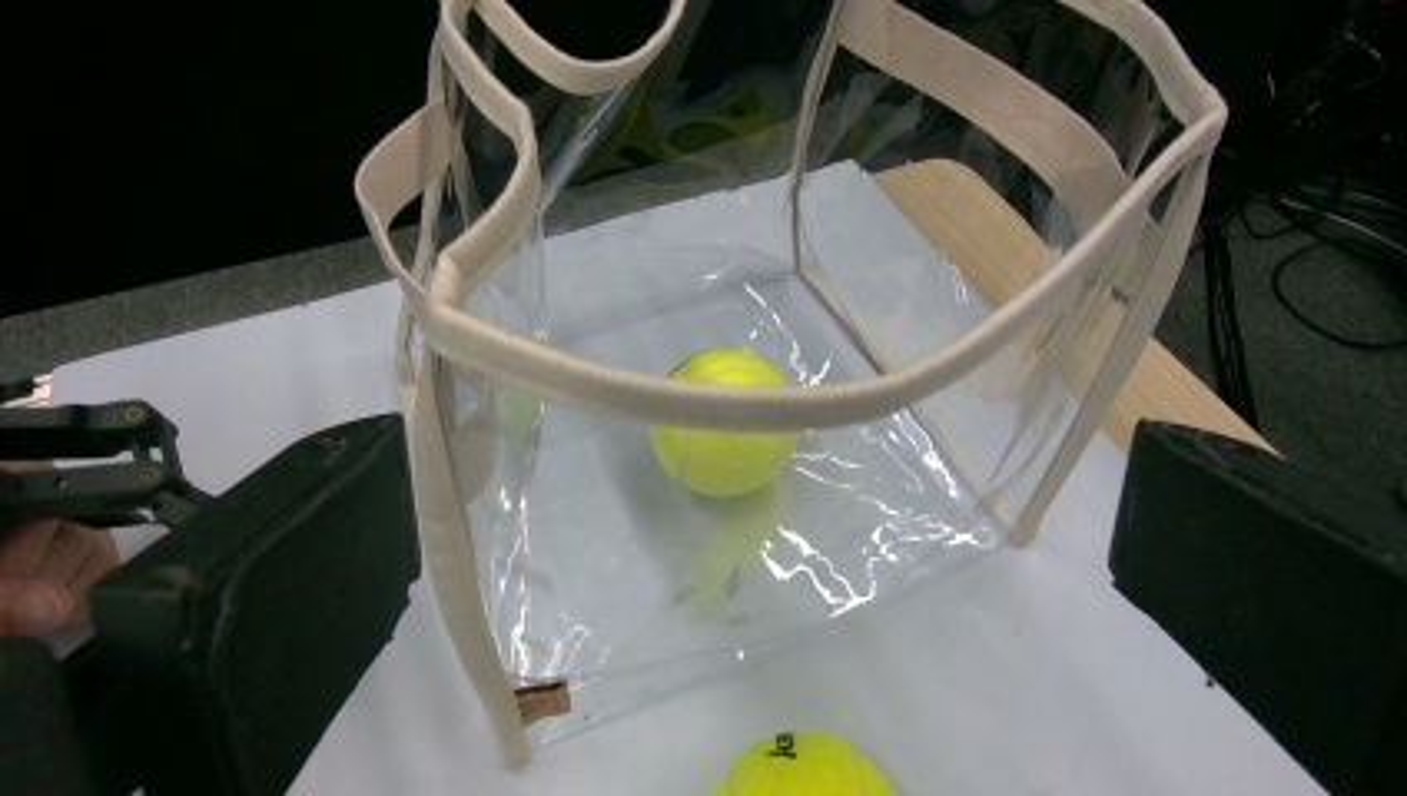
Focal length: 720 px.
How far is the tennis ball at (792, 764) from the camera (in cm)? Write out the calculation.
Physical size ≈ 4.5 cm
Endpoints: (735, 764), (874, 764)
Size in pixels = 874 - 735 = 139 px
Distance from the camera = focal length × physical size / size in pixels = 720 × 4.5 / 139 = 23.3 cm
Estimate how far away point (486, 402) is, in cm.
16.2
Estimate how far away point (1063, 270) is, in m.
0.14
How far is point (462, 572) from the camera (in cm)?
17.9
